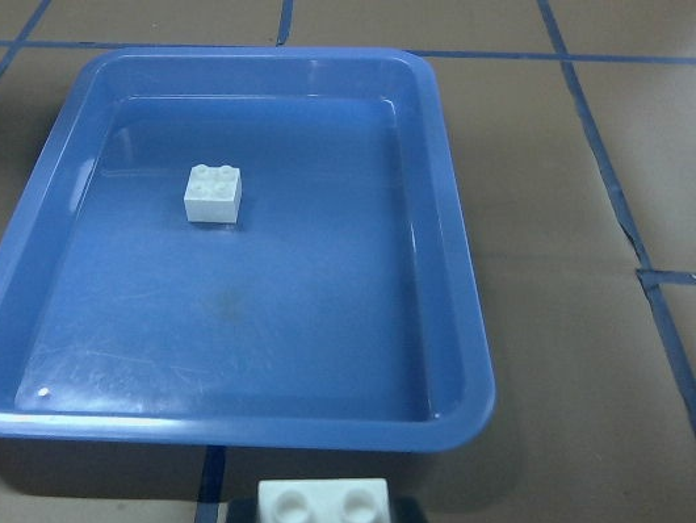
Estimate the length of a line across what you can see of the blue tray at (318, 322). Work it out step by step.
Actual size ≈ 26.3 cm
Edge pixels: (4, 238), (468, 252)
Apparent size = √((468 − 4)² + (252 − 238)²) = 464 px
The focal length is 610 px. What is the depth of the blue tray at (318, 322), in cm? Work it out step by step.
Distance from the camera = focal length × actual size ÷ apparent size = 610 × 26.3 ÷ 464 = 34.6 cm
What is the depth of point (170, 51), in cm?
47.5
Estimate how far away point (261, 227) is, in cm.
39.6
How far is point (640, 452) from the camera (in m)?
0.294
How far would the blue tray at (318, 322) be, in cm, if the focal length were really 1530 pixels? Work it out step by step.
Distance from the camera = focal length × actual size ÷ apparent size = 1530 × 26.3 ÷ 464 = 86.7 cm
